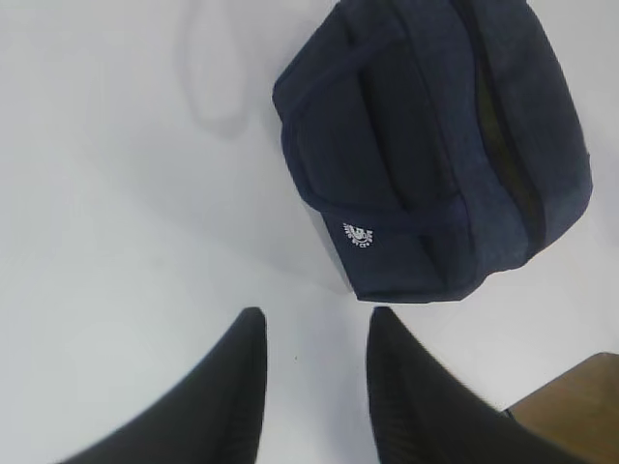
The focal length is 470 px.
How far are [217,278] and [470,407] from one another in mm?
334

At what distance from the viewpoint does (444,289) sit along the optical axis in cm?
32.1

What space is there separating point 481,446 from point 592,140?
62.2cm

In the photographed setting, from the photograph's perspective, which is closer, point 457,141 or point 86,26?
point 457,141

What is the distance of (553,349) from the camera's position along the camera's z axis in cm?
52.8

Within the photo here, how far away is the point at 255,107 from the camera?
42.1 centimetres

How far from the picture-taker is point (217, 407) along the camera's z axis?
75mm

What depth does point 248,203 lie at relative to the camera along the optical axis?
0.409 meters

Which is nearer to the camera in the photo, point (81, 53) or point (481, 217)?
point (481, 217)

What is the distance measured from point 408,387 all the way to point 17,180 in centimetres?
35.2

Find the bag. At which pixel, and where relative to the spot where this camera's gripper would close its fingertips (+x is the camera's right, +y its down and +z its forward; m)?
[426,164], offset (0.067, -0.066, 0.164)

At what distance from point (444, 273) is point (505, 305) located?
234 mm

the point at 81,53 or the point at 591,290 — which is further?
the point at 591,290

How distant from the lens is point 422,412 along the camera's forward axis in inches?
2.91

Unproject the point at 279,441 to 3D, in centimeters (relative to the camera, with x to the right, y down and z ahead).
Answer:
(-2.5, 18.8, 40.0)

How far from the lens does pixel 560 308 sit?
538mm

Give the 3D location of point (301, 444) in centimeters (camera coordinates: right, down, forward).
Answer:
(-0.7, 19.4, 40.7)

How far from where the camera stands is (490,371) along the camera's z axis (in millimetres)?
492
